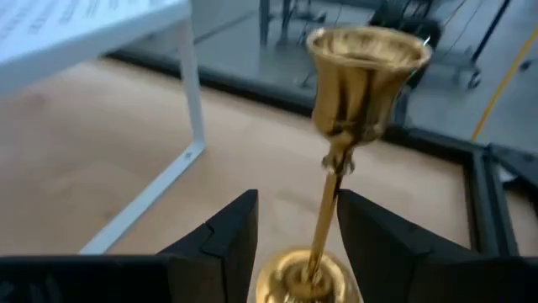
Prompt: sideways and vertical correction to aim the gripper at the gold candlestick?
Response: Just 1.4 cm to the right and 5.1 cm up.

Prompt: Camera-to-gold candlestick range?
Response: Roughly 7.2 cm.

